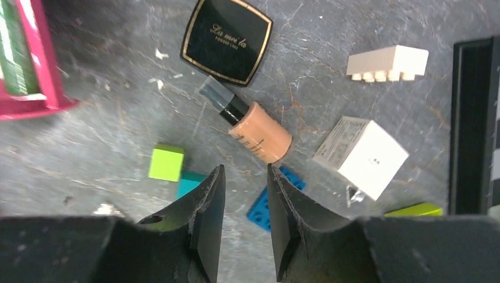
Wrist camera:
Measured directly from the gripper's fingertips, is the white carton located at (x=359, y=152) more than 60 mm away?
(A) Yes (B) No
A
Is the green tube a place that the white carton located at (x=359, y=152) reaches by moving closer to the camera or farther from the camera?
(A) farther (B) closer
B
If the white carton located at (x=359, y=152) is your reference, is the green tube up or down in this image?
(A) up (B) down
A
The white carton located at (x=359, y=152) is the target. Which way does the green tube have to move in the image to reach it, right or left?
(A) right (B) left
A
